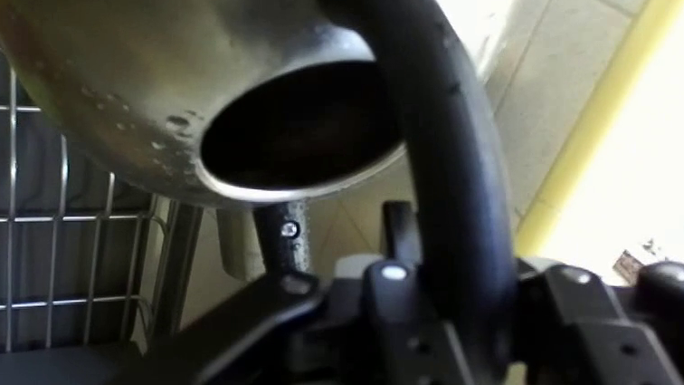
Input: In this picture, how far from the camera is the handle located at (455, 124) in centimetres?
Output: 12 cm
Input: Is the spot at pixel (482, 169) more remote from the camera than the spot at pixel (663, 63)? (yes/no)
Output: no
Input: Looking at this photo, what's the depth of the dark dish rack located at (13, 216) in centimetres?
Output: 46 cm
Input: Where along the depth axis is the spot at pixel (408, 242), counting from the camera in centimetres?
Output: 15 cm
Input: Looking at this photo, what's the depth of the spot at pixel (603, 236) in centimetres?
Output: 35 cm
